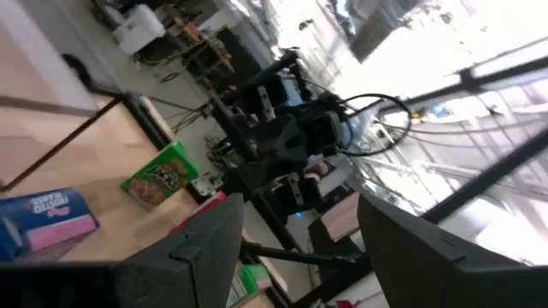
Prompt: Width across the green cereal box at [164, 175], please. Tell me briefly.
Response: Looks like 7.1 cm.

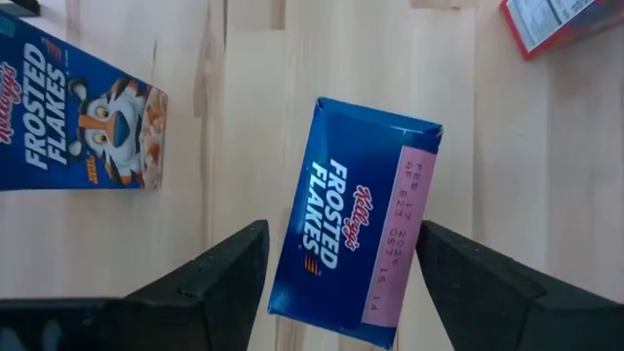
Prompt: Width across the blue cereal box at [371, 151], please. Tell me briefly.
Response: Looks like 3.8 cm.

